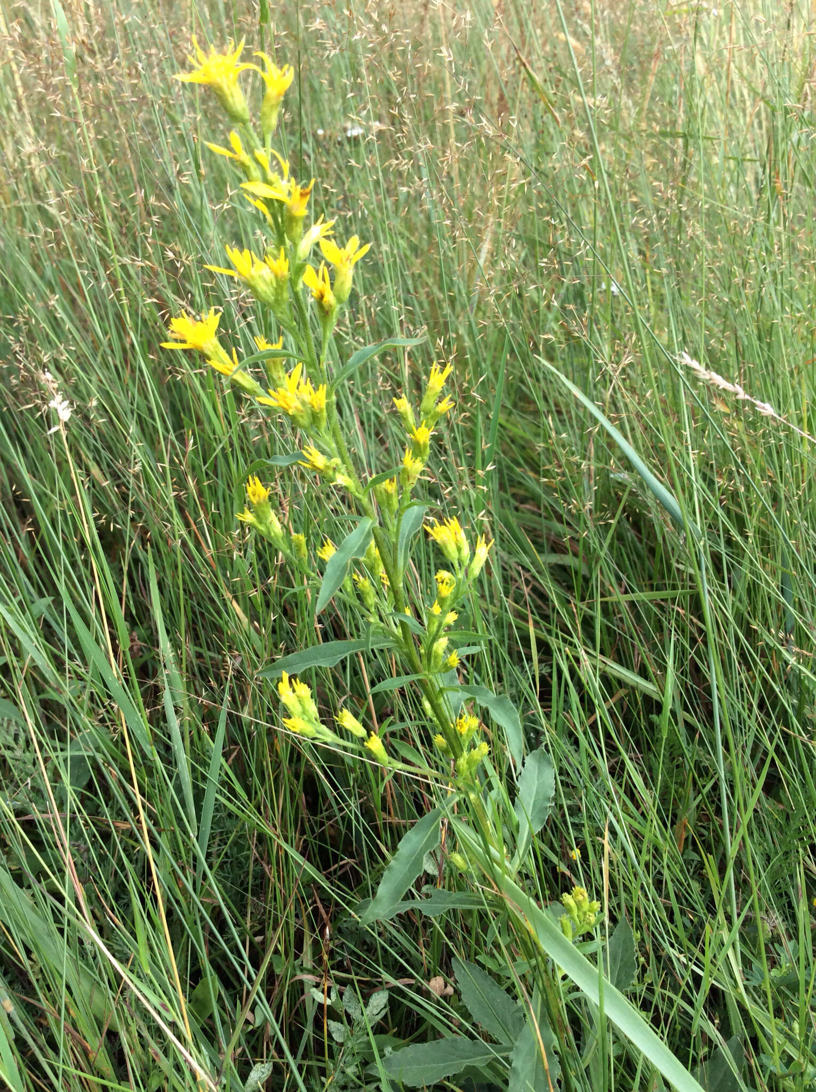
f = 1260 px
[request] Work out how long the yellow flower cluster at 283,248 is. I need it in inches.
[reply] 3.3 inches
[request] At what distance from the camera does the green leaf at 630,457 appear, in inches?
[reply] 13.9 inches
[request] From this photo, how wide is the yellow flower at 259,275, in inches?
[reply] 0.6 inches
